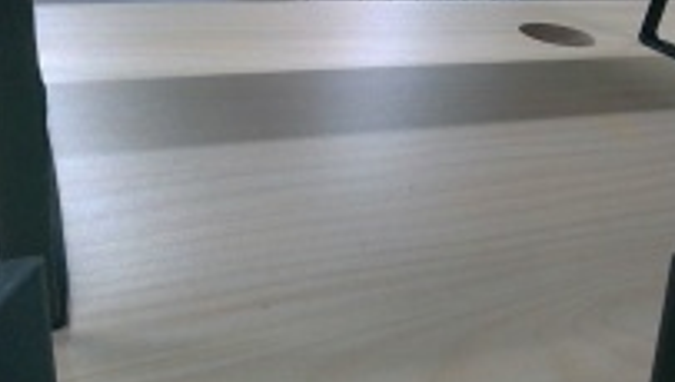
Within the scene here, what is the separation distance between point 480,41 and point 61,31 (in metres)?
0.303

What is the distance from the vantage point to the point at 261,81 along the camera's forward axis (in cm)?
43.6

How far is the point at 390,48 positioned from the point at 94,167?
0.265 metres

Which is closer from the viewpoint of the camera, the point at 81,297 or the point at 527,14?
the point at 81,297

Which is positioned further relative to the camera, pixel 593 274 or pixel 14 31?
pixel 593 274

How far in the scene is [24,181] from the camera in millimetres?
181

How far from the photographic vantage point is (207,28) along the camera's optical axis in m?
0.520

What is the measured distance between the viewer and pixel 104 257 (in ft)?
0.867

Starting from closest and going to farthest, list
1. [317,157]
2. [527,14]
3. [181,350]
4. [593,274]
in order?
[181,350], [593,274], [317,157], [527,14]

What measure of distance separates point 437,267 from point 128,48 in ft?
0.924

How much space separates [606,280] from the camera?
0.951 ft

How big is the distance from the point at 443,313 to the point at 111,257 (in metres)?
0.124

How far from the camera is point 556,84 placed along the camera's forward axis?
0.492 m

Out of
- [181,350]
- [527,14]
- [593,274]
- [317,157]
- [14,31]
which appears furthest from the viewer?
[527,14]

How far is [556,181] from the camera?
1.188 ft

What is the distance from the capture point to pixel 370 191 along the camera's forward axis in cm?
33.2

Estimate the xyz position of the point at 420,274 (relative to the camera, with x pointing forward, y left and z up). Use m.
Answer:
(0.277, -0.031, -0.032)

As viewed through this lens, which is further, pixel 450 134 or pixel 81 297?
pixel 450 134

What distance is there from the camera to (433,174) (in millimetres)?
355

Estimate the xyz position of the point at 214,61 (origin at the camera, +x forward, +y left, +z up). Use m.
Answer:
(0.458, 0.078, 0.081)

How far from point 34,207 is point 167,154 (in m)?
0.161

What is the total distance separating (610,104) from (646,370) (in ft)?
0.873

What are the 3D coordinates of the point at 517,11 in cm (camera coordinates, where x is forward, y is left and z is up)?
(65.4, -15.5, 15.6)
